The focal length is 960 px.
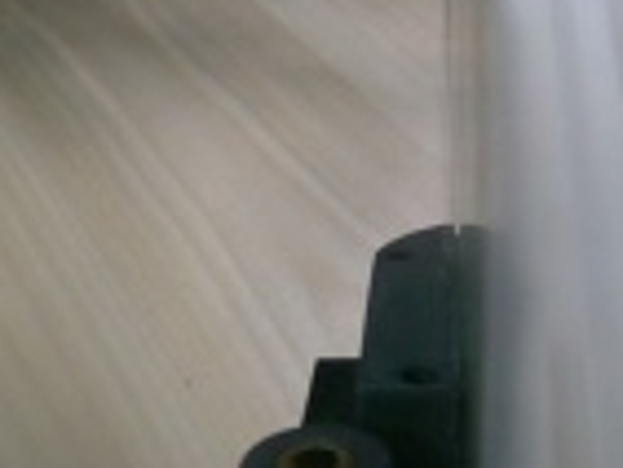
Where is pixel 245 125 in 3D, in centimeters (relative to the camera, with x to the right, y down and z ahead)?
(-1.5, -2.5, 23.0)

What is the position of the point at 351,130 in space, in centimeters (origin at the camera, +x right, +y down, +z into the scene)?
(1.0, -2.3, 21.8)

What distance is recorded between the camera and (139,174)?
230mm

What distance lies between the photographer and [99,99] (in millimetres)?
253

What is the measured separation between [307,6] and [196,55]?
0.031 metres

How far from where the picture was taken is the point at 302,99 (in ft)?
0.753

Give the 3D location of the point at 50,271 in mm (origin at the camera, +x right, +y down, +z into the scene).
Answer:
(-56, 8, 219)

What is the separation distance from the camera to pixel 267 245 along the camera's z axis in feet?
0.666

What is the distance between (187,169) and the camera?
8.89 inches

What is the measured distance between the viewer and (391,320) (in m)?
0.092

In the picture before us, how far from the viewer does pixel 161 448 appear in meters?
0.181

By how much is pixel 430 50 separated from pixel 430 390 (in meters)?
0.159

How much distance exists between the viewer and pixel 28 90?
0.263 metres

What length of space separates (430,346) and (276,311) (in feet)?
0.345

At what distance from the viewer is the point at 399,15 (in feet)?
0.786
